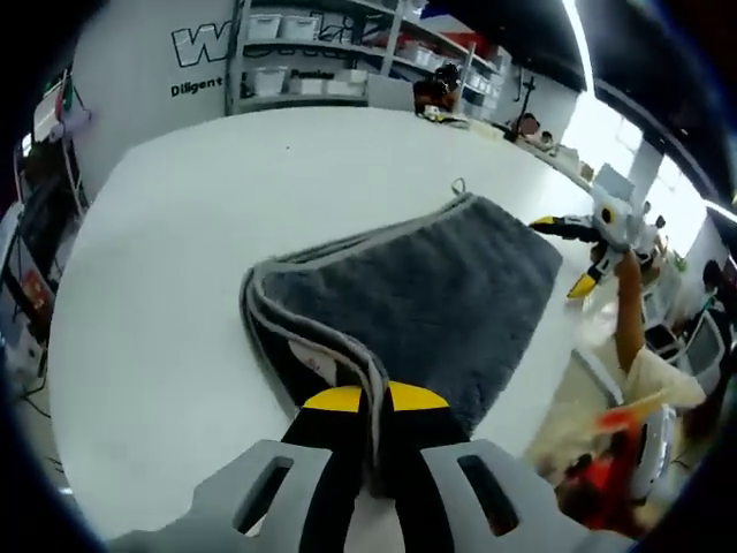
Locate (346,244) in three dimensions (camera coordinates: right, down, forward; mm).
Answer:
(-24, -28, 220)

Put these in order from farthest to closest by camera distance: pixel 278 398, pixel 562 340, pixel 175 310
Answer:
pixel 562 340 → pixel 175 310 → pixel 278 398

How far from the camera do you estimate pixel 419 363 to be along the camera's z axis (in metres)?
0.152

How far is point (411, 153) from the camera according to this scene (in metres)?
0.543

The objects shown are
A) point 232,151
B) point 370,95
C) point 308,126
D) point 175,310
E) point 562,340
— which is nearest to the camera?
point 175,310

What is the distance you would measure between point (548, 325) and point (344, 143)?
1.763 ft

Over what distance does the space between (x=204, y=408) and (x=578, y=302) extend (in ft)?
1.482

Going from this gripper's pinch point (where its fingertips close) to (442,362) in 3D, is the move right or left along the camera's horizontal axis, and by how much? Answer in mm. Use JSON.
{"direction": "right", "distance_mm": 51}

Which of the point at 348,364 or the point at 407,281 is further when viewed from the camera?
the point at 407,281

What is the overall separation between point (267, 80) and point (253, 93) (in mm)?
188

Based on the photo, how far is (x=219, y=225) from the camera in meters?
0.243

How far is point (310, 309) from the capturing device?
0.158 metres

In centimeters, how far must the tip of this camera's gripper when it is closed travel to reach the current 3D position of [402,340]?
4.3

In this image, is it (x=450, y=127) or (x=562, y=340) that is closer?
(x=562, y=340)

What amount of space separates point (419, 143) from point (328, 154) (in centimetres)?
34.4

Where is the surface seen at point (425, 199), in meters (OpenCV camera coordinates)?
(0.083, -0.120, 0.367)

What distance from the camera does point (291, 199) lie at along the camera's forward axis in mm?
300

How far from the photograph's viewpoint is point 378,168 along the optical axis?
1.390 feet

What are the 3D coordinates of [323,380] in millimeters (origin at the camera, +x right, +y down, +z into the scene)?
(-26, 55, 120)

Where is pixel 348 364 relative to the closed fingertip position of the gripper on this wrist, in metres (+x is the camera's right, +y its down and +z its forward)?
(-0.009, -0.009, -0.015)

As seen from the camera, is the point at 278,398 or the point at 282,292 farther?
the point at 282,292

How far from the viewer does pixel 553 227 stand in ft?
1.042

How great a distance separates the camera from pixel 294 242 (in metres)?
0.243

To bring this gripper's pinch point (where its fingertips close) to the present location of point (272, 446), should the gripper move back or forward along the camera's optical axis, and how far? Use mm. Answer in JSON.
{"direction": "back", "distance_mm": 64}

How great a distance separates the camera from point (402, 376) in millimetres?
144

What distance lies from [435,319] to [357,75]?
2621 mm

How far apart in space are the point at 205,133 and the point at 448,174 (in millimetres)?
716
